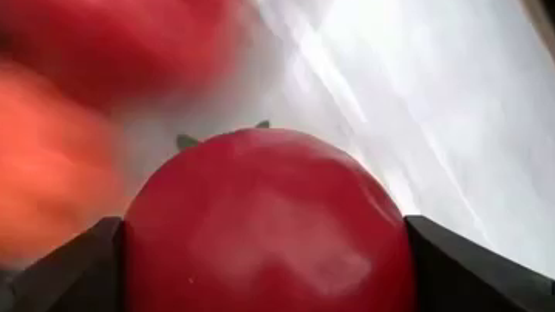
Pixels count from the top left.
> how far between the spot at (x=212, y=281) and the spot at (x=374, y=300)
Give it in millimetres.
27 millimetres
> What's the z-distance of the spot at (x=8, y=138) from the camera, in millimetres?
147 millimetres
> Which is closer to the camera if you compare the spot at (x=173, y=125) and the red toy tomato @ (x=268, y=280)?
the red toy tomato @ (x=268, y=280)
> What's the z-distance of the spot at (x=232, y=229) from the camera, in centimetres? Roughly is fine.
8 centimetres
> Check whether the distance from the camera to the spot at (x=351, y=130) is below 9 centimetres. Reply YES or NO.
NO
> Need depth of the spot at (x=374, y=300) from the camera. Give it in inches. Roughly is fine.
3 inches
